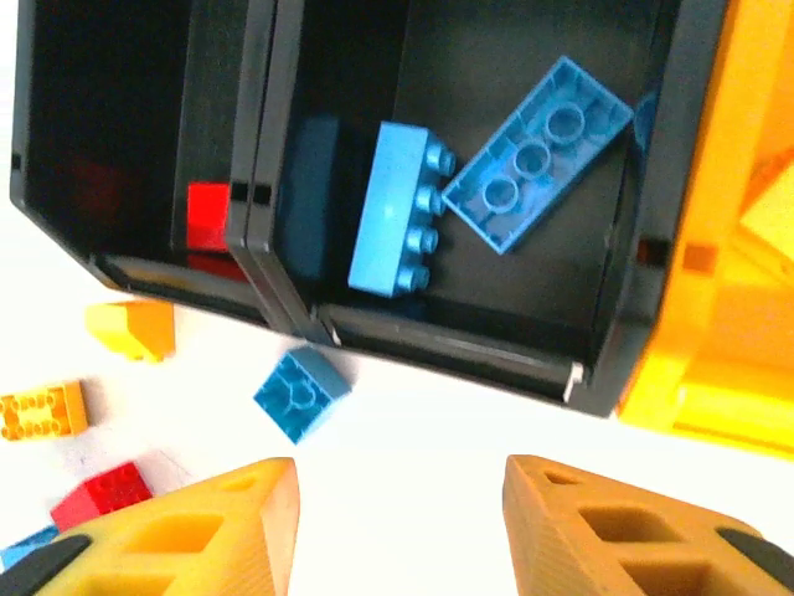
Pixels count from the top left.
<question>If a depth map placed the blue lego near (568, 118) at the distance where the red lego near (117, 489) really is, would the mapped distance for the blue lego near (568, 118) be too low or too high?</question>
<answer>Too high</answer>
<question>Making a collage where they overlap and the real depth order is kept, which of the yellow lego near (137, 329) or the blue lego near (568, 118) goes behind?</question>
<answer>The yellow lego</answer>
<question>Switching this landscape shot to portrait by rotating it 90 degrees to the right, is the blue lego near (568, 118) above or below the yellow lego near (137, 329)?</question>
<answer>Below</answer>
<question>Moving from the red lego near (117, 489) to the blue lego near (568, 118), does the horizontal pixel coordinate increase?</question>
<answer>Yes</answer>
<question>Sorting detections by x ascending, would the yellow lego near (137, 329) come before or after an object sitting exactly at the image centre?</question>
<answer>Before</answer>
<question>Compared with the yellow lego near (137, 329), does the red lego near (117, 489) have more room between it and the photo's top edge?</question>
<answer>Yes</answer>
